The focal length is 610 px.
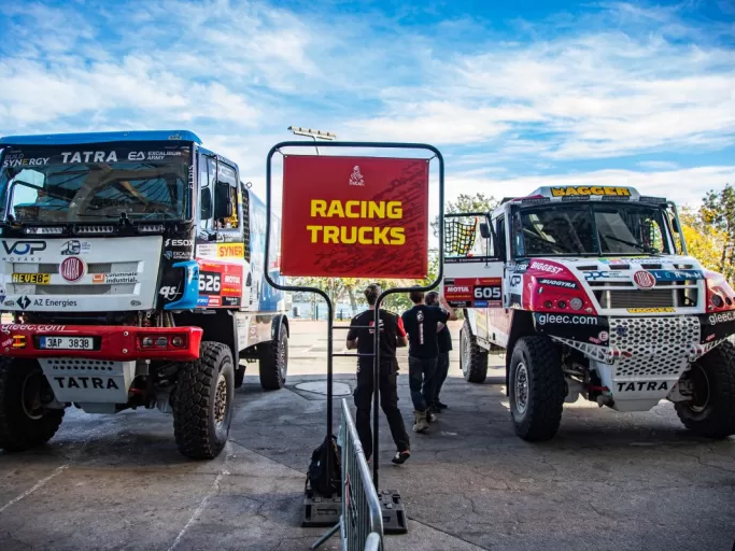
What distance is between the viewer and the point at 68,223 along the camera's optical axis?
238 inches

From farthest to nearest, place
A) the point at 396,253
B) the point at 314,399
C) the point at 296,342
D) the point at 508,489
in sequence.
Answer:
1. the point at 296,342
2. the point at 314,399
3. the point at 508,489
4. the point at 396,253

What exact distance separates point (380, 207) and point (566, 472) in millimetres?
3389

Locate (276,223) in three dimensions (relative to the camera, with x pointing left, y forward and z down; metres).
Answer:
(1.67, 11.05, -0.95)

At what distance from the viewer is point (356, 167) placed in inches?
180

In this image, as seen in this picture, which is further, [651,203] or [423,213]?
[651,203]

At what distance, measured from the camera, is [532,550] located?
4.21 metres

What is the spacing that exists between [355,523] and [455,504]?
2106mm

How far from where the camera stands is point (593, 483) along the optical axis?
5.66 metres

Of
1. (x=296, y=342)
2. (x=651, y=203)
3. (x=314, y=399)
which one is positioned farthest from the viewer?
(x=296, y=342)

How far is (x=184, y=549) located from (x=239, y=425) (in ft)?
12.6

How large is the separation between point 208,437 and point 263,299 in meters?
3.58

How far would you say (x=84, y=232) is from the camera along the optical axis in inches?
237

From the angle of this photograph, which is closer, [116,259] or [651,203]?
[116,259]

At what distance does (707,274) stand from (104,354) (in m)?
6.44

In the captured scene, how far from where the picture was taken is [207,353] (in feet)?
20.8

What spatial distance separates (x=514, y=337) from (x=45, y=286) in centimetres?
554

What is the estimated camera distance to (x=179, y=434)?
6.07 metres

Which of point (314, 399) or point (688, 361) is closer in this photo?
point (688, 361)

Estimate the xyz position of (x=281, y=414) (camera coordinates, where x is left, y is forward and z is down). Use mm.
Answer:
(1241, 8713, 2006)

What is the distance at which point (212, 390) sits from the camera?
615cm

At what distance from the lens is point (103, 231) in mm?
5975

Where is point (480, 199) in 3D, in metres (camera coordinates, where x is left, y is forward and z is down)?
(-7.21, 38.92, -4.85)
